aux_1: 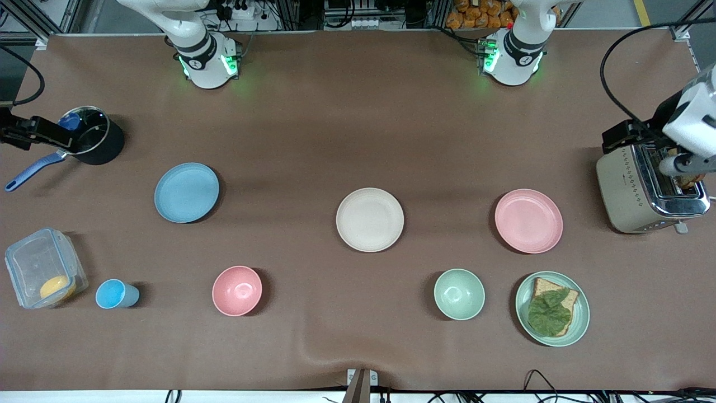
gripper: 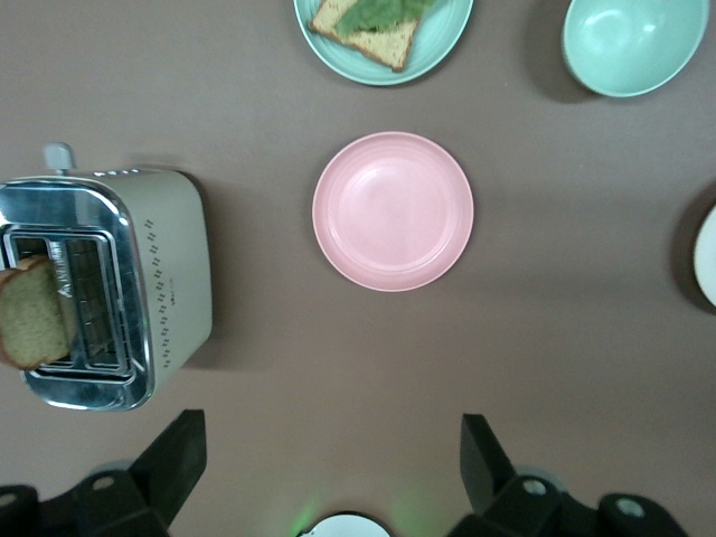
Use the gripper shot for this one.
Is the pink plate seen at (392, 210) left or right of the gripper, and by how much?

right by 50 mm

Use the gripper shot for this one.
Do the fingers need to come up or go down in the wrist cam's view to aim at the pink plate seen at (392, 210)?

up

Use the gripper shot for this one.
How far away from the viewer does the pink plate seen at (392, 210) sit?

about 555 mm

